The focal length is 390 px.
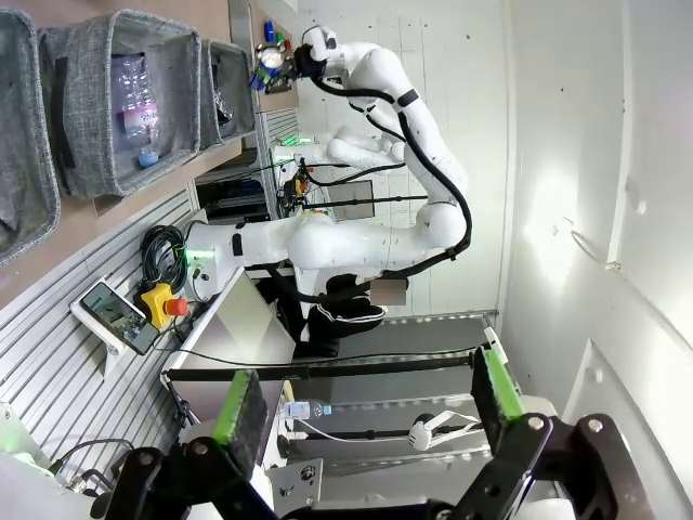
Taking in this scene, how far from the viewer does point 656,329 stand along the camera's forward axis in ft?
5.09

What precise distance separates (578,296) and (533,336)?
1.06 metres

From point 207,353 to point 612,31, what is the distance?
8.071ft

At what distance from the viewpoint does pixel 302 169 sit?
7.732 ft

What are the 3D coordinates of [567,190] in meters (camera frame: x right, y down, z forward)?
(1.592, -0.556, 2.488)

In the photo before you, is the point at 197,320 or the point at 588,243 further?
the point at 588,243

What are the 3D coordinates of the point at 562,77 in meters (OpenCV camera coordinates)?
(1.527, -1.348, 2.261)

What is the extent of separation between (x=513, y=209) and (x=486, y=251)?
55.7cm

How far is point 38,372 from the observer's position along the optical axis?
44.5cm

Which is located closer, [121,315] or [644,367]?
[121,315]

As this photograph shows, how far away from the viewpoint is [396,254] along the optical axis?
0.90 metres

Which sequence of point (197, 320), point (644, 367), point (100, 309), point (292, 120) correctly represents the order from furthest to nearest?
point (292, 120), point (644, 367), point (197, 320), point (100, 309)

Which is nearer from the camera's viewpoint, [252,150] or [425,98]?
[252,150]

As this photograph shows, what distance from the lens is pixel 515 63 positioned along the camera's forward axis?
9.940ft

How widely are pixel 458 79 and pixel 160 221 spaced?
3200 millimetres

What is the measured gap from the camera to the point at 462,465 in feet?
8.89

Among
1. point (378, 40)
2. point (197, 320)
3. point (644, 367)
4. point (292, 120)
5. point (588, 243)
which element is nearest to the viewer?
point (197, 320)

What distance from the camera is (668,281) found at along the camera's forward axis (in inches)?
57.71

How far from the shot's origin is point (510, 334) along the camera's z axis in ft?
13.52

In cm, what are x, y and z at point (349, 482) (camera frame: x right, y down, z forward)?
(0.9, 166.1, 270.2)

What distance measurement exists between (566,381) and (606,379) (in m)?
0.61

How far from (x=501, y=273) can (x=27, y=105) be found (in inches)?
173.16

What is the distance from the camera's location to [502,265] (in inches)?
161.59
